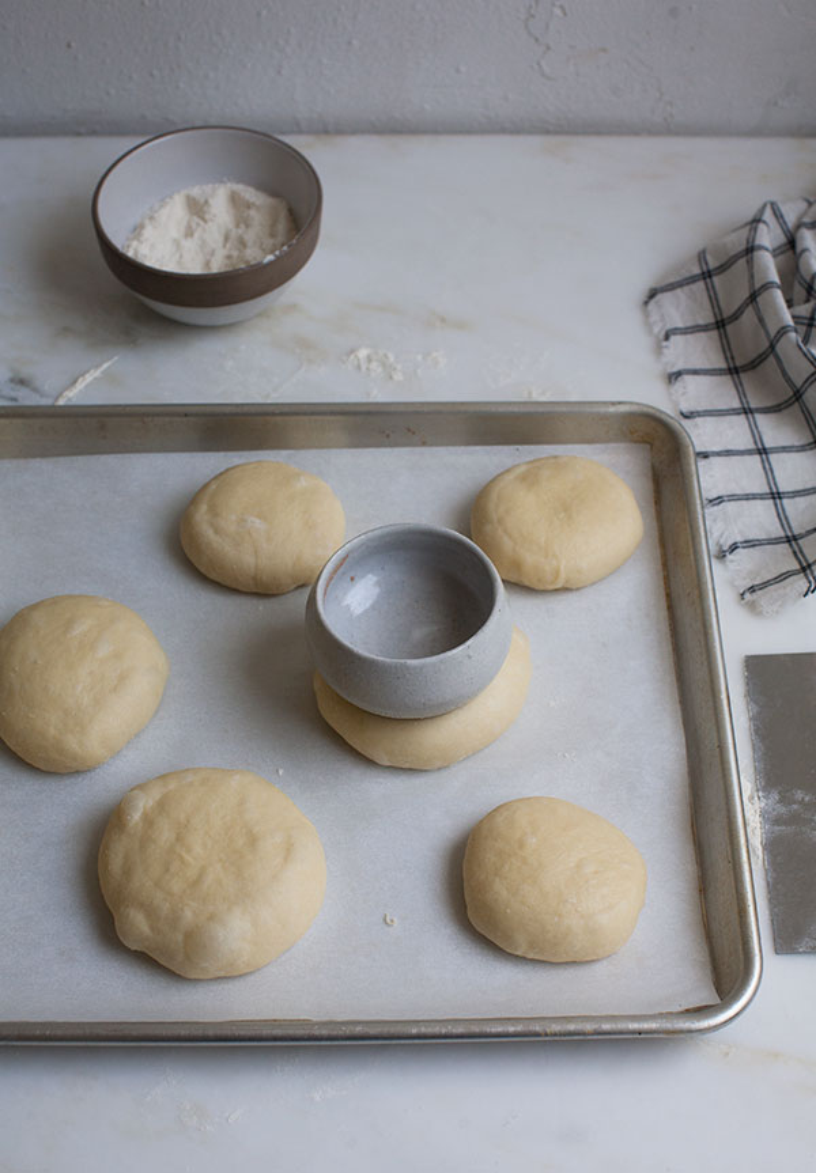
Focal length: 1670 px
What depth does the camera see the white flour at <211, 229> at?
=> 975 mm
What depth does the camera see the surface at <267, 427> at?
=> 922 mm
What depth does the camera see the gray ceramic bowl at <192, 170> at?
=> 1003 mm
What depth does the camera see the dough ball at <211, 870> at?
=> 786 mm
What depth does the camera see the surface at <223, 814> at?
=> 800 mm
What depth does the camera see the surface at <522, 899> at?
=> 780 mm
